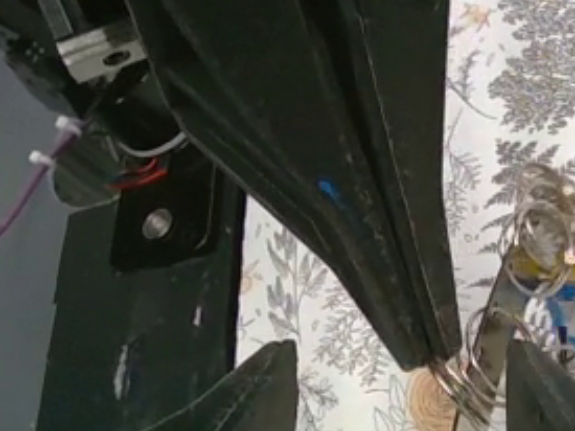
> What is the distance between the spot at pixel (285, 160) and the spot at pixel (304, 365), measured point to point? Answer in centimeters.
28.0 cm
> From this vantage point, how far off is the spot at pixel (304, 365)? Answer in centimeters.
40.7 cm
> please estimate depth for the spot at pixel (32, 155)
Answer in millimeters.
586 mm
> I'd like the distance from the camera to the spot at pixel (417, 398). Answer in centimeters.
36.8 cm
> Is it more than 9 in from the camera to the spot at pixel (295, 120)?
No
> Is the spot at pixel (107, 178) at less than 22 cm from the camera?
No
